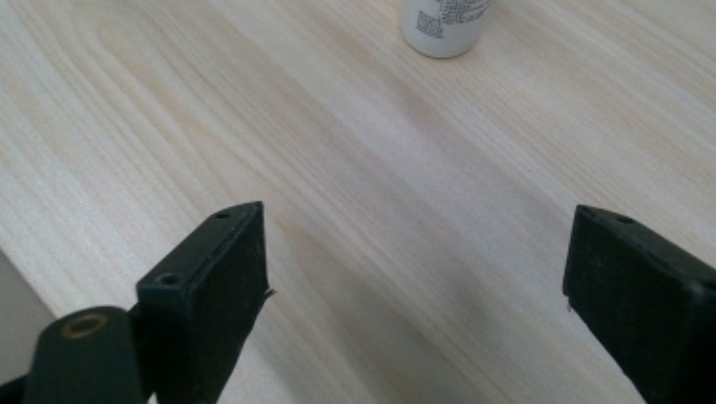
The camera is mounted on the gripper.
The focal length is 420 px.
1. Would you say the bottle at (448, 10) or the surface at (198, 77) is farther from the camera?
surface at (198, 77)
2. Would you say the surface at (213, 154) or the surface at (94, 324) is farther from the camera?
surface at (213, 154)
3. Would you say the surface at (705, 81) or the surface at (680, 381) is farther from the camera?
surface at (705, 81)
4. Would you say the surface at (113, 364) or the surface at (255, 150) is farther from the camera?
surface at (255, 150)
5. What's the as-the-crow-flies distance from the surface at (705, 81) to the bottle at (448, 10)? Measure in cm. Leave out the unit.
10.9
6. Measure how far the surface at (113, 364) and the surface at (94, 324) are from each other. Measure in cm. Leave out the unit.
1.1
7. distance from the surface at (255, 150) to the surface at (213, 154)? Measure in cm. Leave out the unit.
1.4
